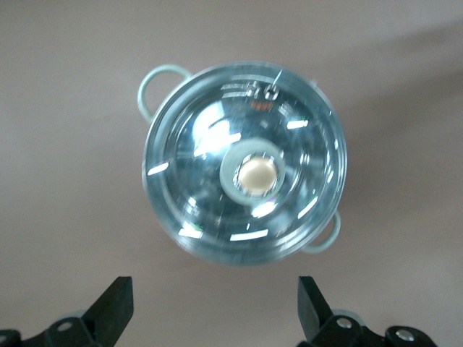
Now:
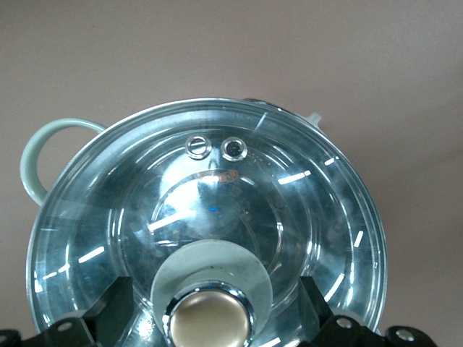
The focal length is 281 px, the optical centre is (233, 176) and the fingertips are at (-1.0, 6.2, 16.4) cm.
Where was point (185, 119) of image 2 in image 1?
[244, 72]
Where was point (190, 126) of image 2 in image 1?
[246, 76]
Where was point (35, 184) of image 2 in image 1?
[144, 108]
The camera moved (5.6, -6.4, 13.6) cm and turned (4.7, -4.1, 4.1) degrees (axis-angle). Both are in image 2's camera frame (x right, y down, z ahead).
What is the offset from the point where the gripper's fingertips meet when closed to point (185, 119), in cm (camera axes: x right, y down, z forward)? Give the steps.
Same point in image 1: (244, 72)
Lens distortion: small
Without the rotation = (244, 72) rotated by (-4.7, 4.1, -4.1) degrees = (257, 96)
Parallax in x = 257 - 185 = 72 px
Pixels from centre = 257 - 233 = 24 px
Depth = (focal length × move right - pixels from centre × move ahead) / parallax = (281 × 5.6 - 24 × 13.6) / 72 = (1573.6 - 326.4) / 72 = 1247.2 / 72 = 17.3 cm
Right of the camera = (x - centre x) × depth / focal length = (185 - 233) × 17.3 / 281 = -3.0 cm
Down from the camera = (y - centre y) × depth / focal length = (119 - 176) × 17.3 / 281 = -3.5 cm
From the fingertips = (right, down, depth) - fingertips = (-3.0, -3.5, 17.3) - (-1.0, 6.2, 16.4) = (-2.0, -9.7, 0.9) cm
Between the fingers? no
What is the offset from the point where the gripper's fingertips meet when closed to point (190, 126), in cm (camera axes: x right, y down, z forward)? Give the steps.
Same point in image 1: (246, 76)
Lens distortion: small
Without the rotation = (246, 76) rotated by (-4.7, 4.1, -4.1) degrees = (259, 99)
Parallax in x = 259 - 190 = 69 px
Pixels from centre = 259 - 233 = 26 px
Depth = (focal length × move right - pixels from centre × move ahead) / parallax = (281 × 5.6 - 26 × 13.6) / 69 = (1573.6 - 353.6) / 69 = 1220 / 69 = 17.7 cm
Right of the camera = (x - centre x) × depth / focal length = (190 - 233) × 17.7 / 281 = -2.7 cm
Down from the camera = (y - centre y) × depth / focal length = (126 - 176) × 17.7 / 281 = -3.1 cm
From the fingertips = (right, down, depth) - fingertips = (-2.7, -3.1, 17.7) - (-1.0, 6.2, 16.4) = (-1.7, -9.3, 1.3) cm
Between the fingers? no
